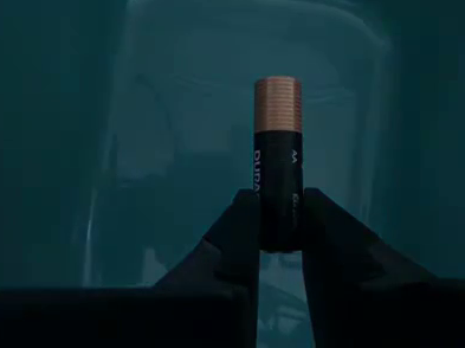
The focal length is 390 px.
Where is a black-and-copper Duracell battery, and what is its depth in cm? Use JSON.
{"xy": [276, 181], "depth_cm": 10.1}
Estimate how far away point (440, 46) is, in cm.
14.0
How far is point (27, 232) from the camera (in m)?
0.112
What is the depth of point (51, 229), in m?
0.125
